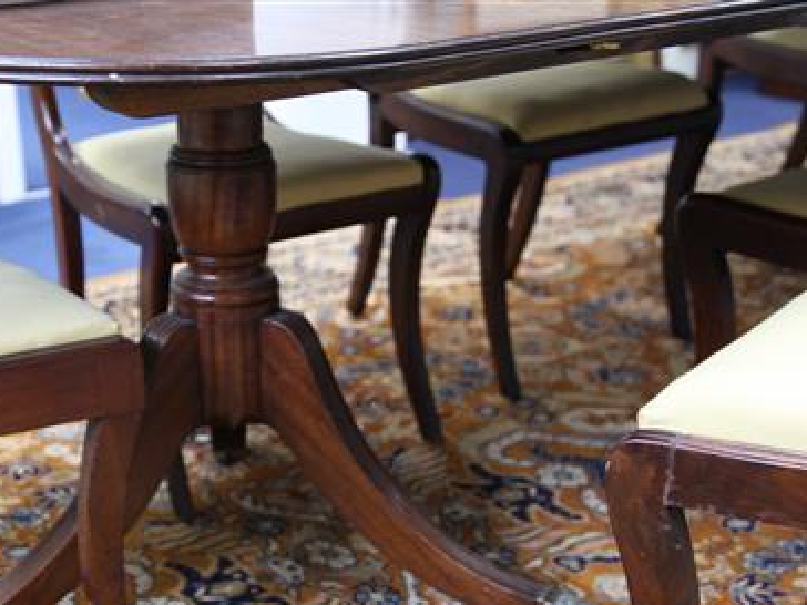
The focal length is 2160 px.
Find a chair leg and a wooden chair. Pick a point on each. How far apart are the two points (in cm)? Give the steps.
Chair leg: at (109, 550), depth ≈ 231.2 cm
Wooden chair: at (302, 211), depth ≈ 278.2 cm
Offset in the image plane ≈ 45.6 cm
Depth offset = 278.2 - 231.2 = 47.0 cm
Distance = √(offset in the image plane² + depth offset²) = √(45.6² + 47.0²) = 65.5 cm
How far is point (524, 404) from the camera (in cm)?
316.3
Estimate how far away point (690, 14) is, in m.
2.19
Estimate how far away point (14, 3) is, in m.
2.21
